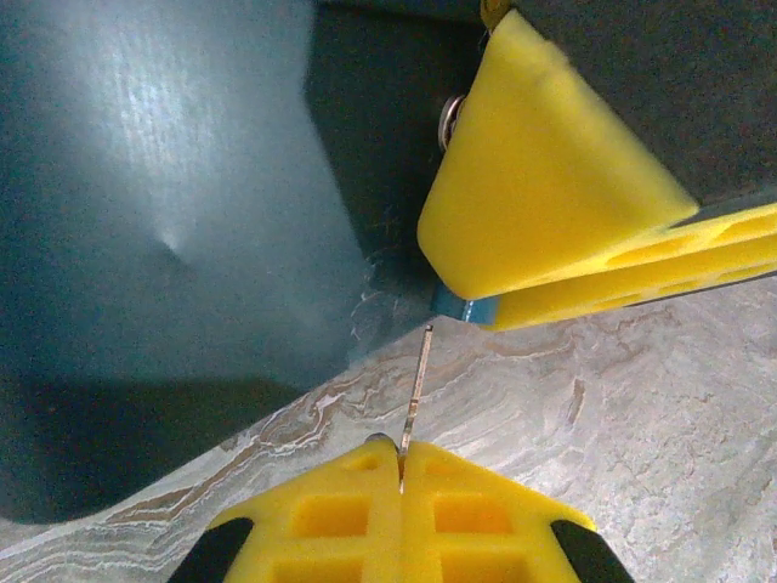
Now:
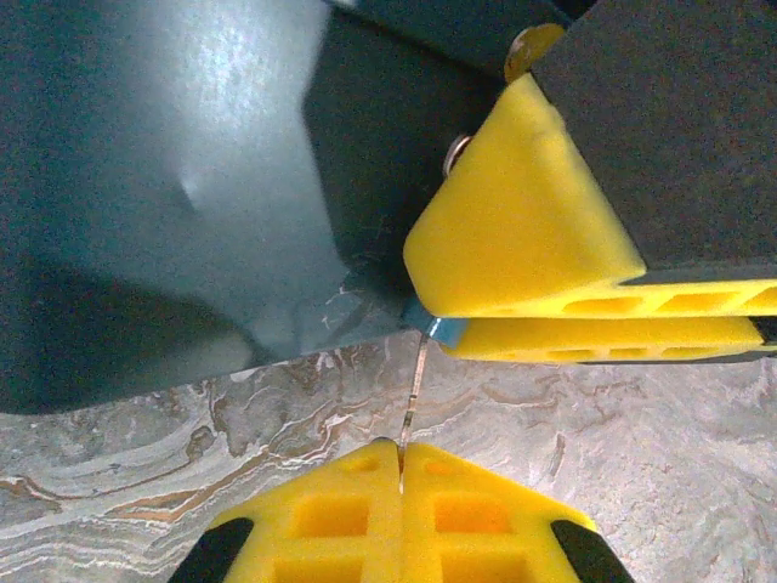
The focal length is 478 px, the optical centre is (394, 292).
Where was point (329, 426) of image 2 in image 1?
[321, 408]
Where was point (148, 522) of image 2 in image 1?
[148, 523]
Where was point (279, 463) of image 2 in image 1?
[272, 450]
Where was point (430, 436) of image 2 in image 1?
[430, 403]
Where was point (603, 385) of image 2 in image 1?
[629, 319]
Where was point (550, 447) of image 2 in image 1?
[567, 394]
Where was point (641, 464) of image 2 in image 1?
[676, 397]
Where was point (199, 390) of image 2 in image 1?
hidden
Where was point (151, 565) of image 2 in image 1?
[154, 561]
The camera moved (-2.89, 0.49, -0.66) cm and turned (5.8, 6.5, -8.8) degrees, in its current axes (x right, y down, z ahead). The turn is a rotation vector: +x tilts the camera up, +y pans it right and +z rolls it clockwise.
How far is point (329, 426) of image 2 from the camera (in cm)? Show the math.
Match in image 1: (321, 408)
Lens distortion: small
Without the rotation = (321, 408) rotated by (-5.8, -6.5, 8.8) degrees = (239, 447)
Parallax in x = 239 − 329 = -90 px
Pixels from centre = 239 − 394 = -155 px
Depth = (focal length × move right − pixels from centre × move ahead) ÷ parallax = (478 × (-2.89) − (-155) × (-0.66)) ÷ (-90) = (-1381.42 − 102.3) ÷ (-90) = -1483.72 ÷ (-90) = 16.5 cm
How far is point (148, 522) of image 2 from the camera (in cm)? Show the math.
Match in image 1: (148, 523)
Lens distortion: small
Without the rotation = (148, 523) rotated by (-5.8, -6.5, 8.8) degrees = (16, 555)
Parallax in x = 16 − 148 = -132 px
Pixels from centre = 16 − 394 = -378 px
Depth = (focal length × move right − pixels from centre × move ahead) ÷ parallax = (478 × (-2.89) − (-378) × (-0.66)) ÷ (-132) = (-1381.42 − 249.48) ÷ (-132) = -1630.9 ÷ (-132) = 12.4 cm
